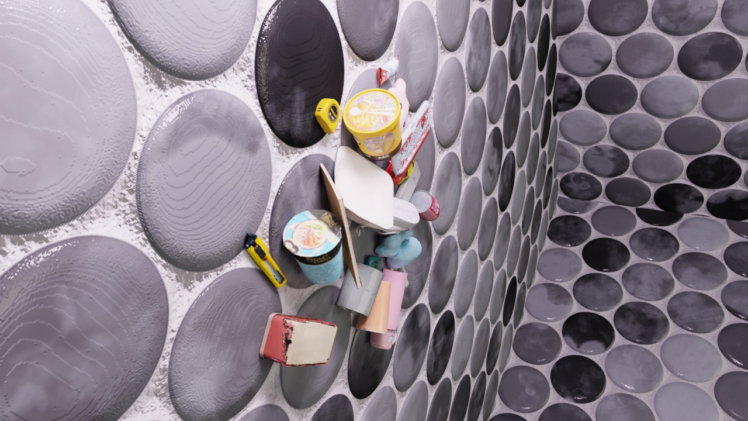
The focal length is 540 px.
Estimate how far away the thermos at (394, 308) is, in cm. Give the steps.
Opposite edges: (397, 270), (381, 349)
True span across the line of sight: about 20.6 cm
Span in the image = sqrt((397 - 381)^2 + (349 - 270)^2) = 81 px
Distance = focal length * true span / span in the image = 540 * 20.6 / 81 = 137.3 cm
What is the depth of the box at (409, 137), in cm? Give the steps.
Opposite edges: (429, 103), (392, 180)
True span across the line of sight: about 20.2 cm
Span in the image = sqrt((429 - 392)^2 + (180 - 103)^2) = 85 px
Distance = focal length * true span / span in the image = 540 * 20.2 / 85 = 128.3 cm
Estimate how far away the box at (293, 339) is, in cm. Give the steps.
Opposite edges: (264, 332), (332, 349)
True span across the line of sight: about 13.5 cm
Span in the image = sqrt((332 - 264)^2 + (349 - 332)^2) = 70 px
Distance = focal length * true span / span in the image = 540 * 13.5 / 70 = 104.1 cm
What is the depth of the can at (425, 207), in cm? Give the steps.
Opposite edges: (416, 191), (435, 219)
True span across the line of sight: about 9.4 cm
Span in the image = sqrt((435 - 416)^2 + (219 - 191)^2) = 34 px
Distance = focal length * true span / span in the image = 540 * 9.4 / 34 = 149.3 cm
